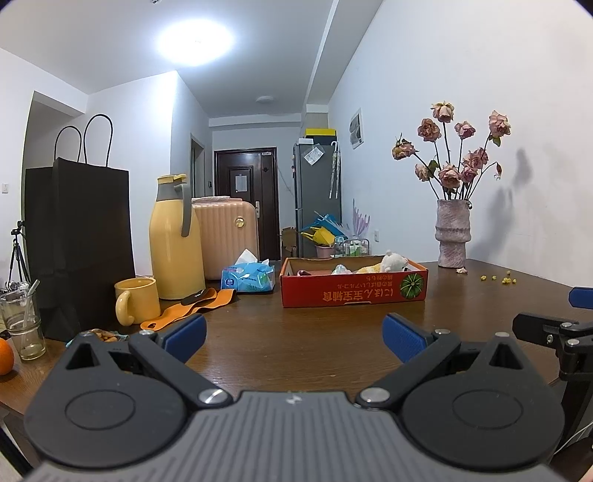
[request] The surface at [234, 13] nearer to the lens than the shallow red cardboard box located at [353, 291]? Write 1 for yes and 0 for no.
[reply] 0
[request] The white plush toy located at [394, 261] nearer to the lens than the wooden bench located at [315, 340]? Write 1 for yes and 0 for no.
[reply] 0
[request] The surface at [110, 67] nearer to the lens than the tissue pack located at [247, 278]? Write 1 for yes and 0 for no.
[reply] 0
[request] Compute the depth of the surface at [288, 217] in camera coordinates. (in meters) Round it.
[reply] Somewhere near 5.00 meters.
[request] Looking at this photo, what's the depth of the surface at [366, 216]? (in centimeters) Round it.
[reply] About 246 centimeters from the camera.
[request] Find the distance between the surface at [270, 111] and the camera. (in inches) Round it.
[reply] The camera is 170 inches from the surface at [270, 111].
